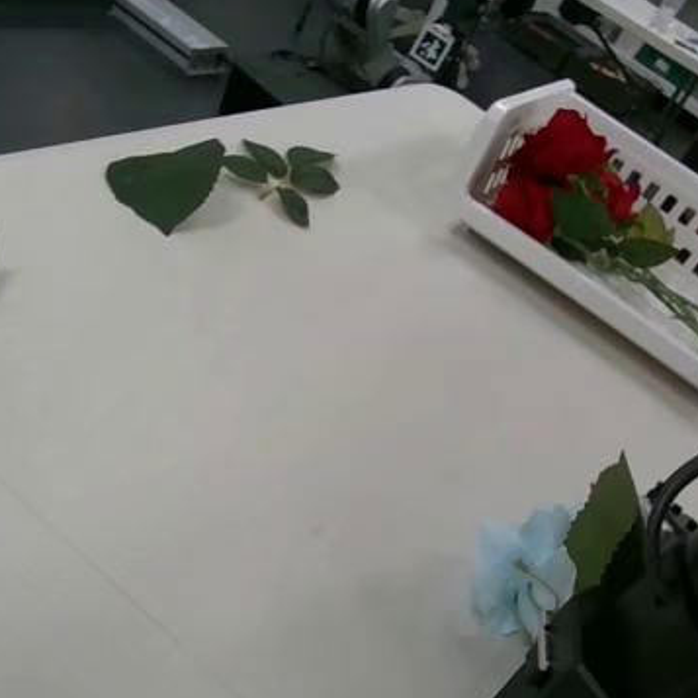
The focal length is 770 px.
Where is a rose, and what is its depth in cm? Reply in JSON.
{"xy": [523, 202], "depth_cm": 72.6}
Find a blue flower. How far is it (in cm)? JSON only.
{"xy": [499, 589], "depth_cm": 41.9}
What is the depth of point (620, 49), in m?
5.14
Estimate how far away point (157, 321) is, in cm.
47.5
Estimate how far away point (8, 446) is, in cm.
36.6
